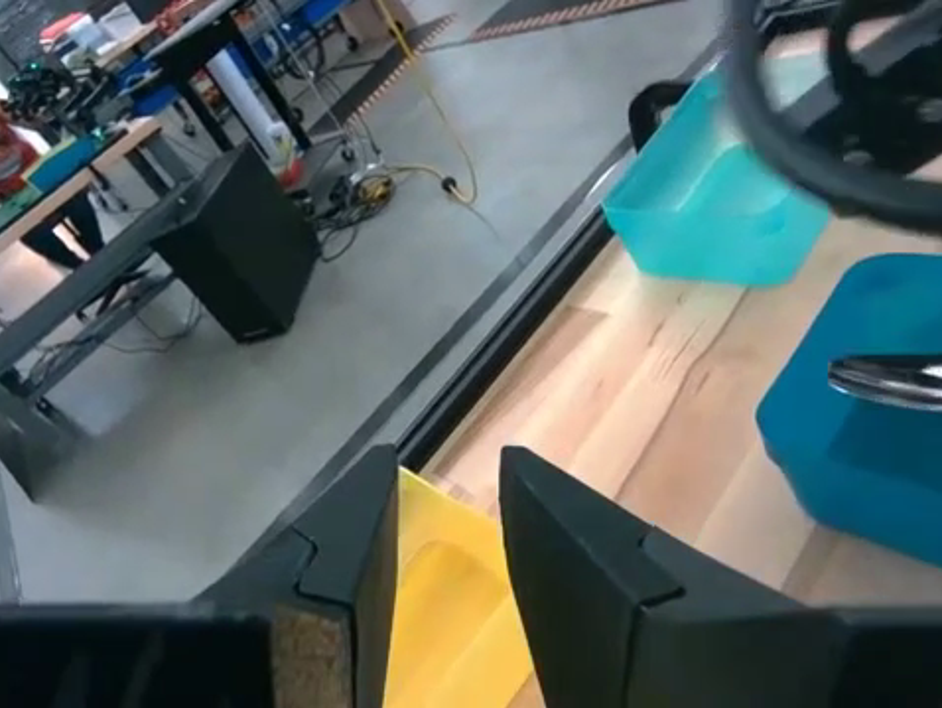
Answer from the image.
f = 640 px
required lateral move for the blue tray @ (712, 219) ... right
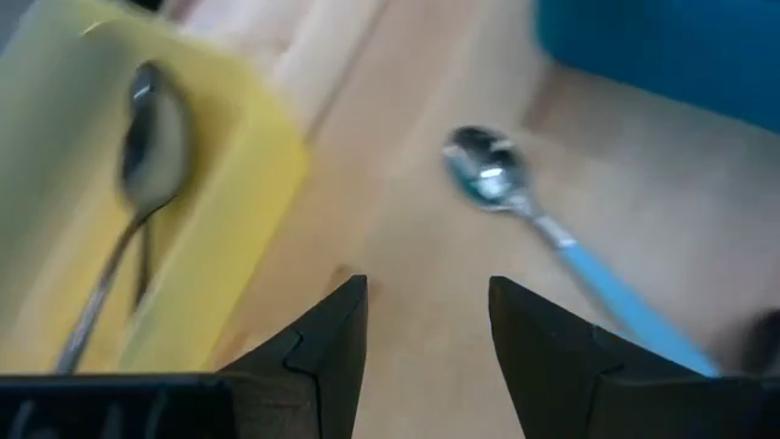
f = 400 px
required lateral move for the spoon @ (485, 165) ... right
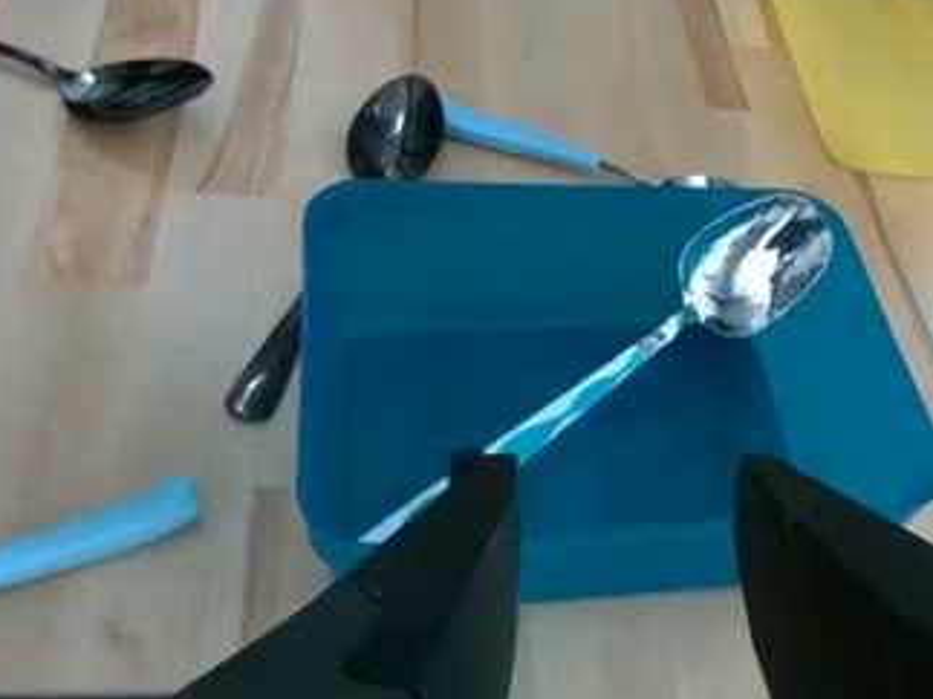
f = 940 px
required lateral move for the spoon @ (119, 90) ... left
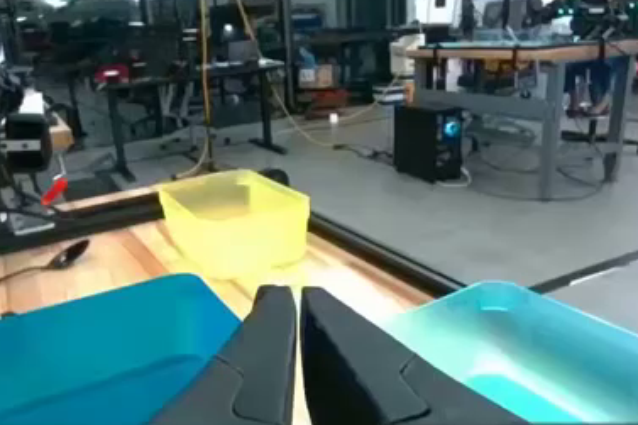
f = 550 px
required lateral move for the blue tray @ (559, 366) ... right
